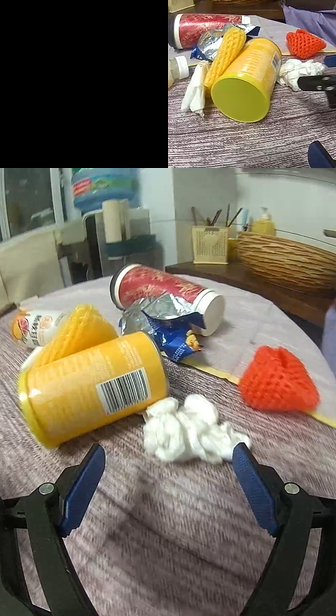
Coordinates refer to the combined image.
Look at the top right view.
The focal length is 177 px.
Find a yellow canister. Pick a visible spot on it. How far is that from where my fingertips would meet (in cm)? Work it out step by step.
Where the fingertips would meet: at (237, 139), depth ≈ 13.1 cm
Yellow canister: at (245, 81), depth ≈ 18.1 cm
Ahead = object depth - fingertip depth = 18.1 - 13.1 = 5.0 cm
Right of the fingertips ≈ 0.8 cm
Down from the fingertips ≈ -4.7 cm
Total distance = √(ahead² + right² + down²) = √(5.0² + 0.8² + (-4.7)²) = 6.9 cm
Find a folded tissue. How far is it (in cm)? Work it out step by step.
Position in the image: (196, 90)
Opposite edges: (192, 112), (198, 63)
Apparent size = √((198 - 192)² + (112 - 63)²) = 49 px
Real size ≈ 6.1 cm
Depth = focal length · real size / apparent size = 177 · 6.1 / 49 = 22.0 cm
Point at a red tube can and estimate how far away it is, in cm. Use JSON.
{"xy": [205, 29], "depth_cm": 34.2}
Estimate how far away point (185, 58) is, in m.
0.284
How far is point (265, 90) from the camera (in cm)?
18.9
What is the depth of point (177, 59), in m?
0.280
